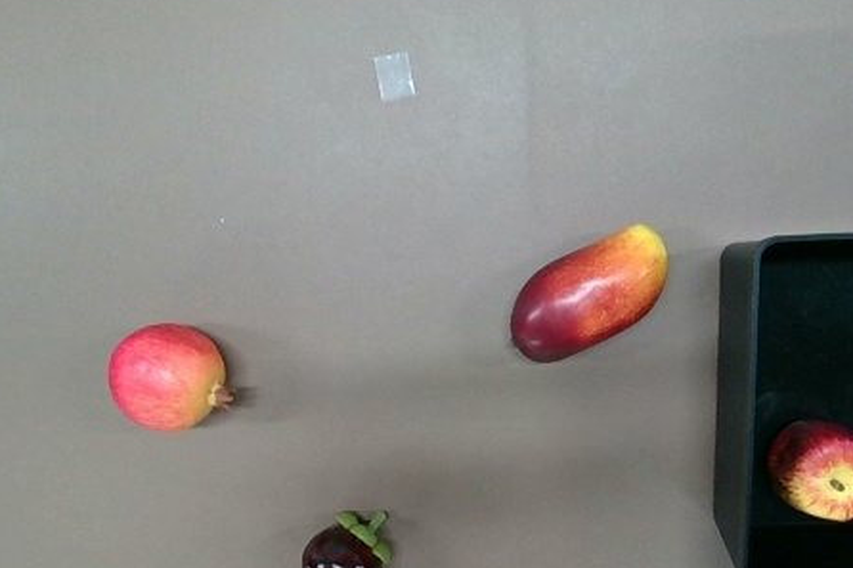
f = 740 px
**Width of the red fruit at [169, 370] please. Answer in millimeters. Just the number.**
76

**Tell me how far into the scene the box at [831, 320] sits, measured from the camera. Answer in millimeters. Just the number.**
542

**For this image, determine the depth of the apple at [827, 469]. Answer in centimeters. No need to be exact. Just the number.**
51

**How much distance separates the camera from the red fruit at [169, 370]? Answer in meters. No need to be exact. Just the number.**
0.50

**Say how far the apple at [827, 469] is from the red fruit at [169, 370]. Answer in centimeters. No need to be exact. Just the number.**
45

